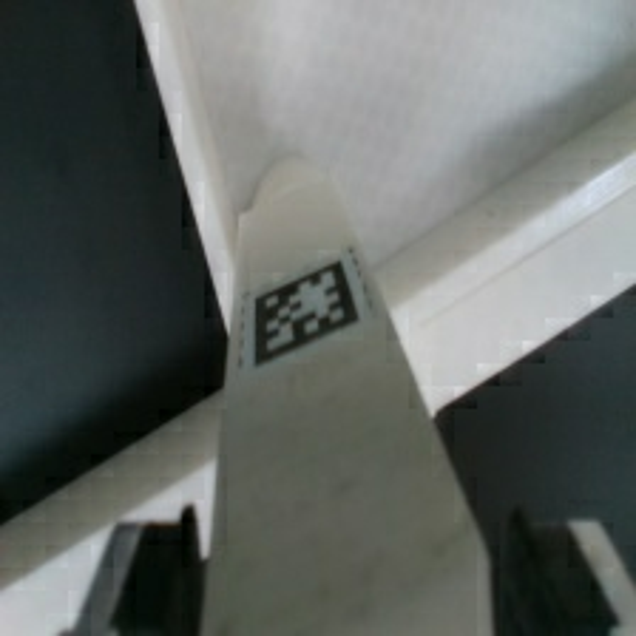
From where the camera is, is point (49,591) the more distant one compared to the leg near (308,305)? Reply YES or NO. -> YES
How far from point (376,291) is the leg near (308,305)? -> 0.014 m
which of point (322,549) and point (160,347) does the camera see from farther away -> point (160,347)
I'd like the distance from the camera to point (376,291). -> 0.091 m
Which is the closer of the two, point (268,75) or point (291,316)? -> point (291,316)
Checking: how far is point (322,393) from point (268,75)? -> 0.099 m
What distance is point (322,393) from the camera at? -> 0.075 m
